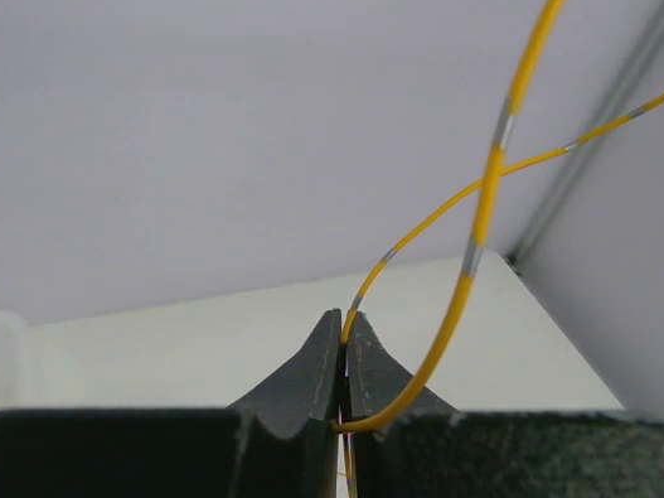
[request] What's the straight distance from the point at (x=493, y=337) over to the point at (x=222, y=470), in meters? A rough figure will do. Answer in JSON.
[reply] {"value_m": 0.85}
[request] What's the straight distance from the point at (x=90, y=104) over to the point at (x=227, y=168), in meters? A rough figure will do. Answer in JSON.
[reply] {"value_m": 0.17}
[request] What's the straight distance from the point at (x=382, y=178) over to the point at (x=558, y=204), in meters? A rough figure will do. Answer in JSON.
[reply] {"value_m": 0.40}
[request] what is distance of the point at (x=265, y=194) to the camera
Use meters. A rough figure will do. Answer in JSON.
[reply] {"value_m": 0.68}
[request] I need the depth offset of the point at (x=382, y=178) relative to the point at (x=222, y=470), please. Use meters. A rough figure will do. Answer in JSON.
[reply] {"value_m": 0.71}
